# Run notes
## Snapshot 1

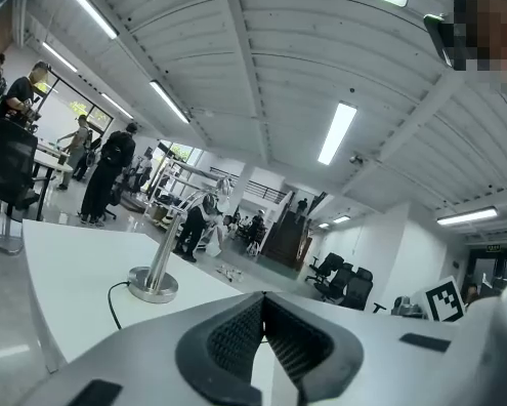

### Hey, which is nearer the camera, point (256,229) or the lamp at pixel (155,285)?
the lamp at pixel (155,285)

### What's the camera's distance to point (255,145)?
11.9ft

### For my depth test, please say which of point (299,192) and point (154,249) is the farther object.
point (299,192)

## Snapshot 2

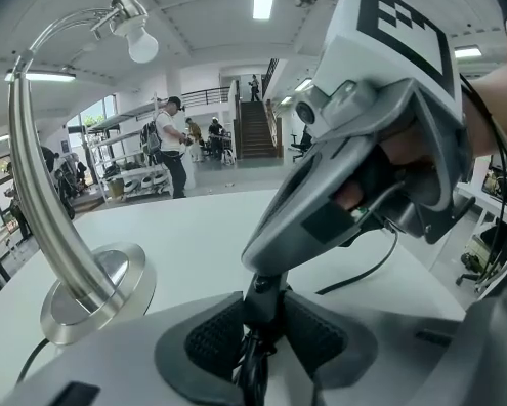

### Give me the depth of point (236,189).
9.7ft

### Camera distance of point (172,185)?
9.0ft

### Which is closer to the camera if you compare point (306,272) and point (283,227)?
point (283,227)

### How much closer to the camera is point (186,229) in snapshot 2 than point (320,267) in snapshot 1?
11.7ft

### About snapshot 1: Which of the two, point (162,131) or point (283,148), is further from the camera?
point (162,131)

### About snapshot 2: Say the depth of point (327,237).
0.3ft

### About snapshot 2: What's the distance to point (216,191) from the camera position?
9.7ft

